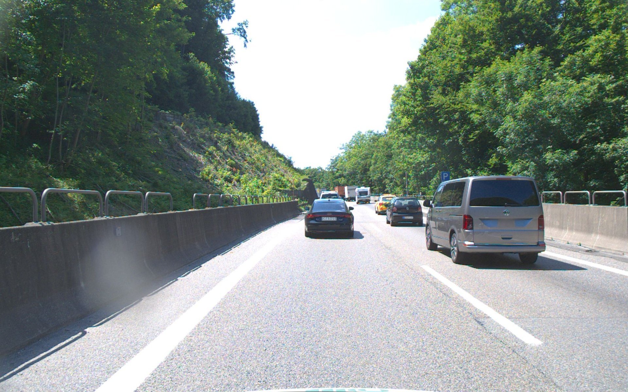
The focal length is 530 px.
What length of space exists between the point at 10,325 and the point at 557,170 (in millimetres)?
29511

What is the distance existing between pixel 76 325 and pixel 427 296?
193 inches

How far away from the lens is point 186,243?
481 inches

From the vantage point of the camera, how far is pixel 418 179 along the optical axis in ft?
240

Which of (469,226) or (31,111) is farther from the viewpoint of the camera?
(31,111)

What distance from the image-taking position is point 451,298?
8065 millimetres

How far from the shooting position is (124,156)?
4545cm

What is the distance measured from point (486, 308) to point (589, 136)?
87.9 ft

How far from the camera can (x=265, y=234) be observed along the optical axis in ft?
72.8

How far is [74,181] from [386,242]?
27697 millimetres

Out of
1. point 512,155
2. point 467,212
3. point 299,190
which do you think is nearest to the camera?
point 467,212

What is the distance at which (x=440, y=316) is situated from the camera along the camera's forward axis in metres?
6.88

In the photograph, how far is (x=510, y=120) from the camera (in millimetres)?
30924

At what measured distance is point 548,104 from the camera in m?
31.8

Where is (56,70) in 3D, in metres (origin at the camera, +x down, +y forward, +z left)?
(-7.93, 35.94, 17.85)

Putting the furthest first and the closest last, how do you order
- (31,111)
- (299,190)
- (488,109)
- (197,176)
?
(299,190) → (197,176) → (31,111) → (488,109)

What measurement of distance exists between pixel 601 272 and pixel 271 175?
216 feet

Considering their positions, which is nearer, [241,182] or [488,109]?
[488,109]

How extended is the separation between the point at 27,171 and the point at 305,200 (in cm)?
3684

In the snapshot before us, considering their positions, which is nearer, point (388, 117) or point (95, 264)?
point (95, 264)

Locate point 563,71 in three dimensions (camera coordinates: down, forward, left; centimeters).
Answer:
(-716, 3253, -1506)

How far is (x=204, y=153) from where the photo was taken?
2410 inches

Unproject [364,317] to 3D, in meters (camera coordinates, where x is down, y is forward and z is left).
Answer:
(1.52, 6.73, -0.57)
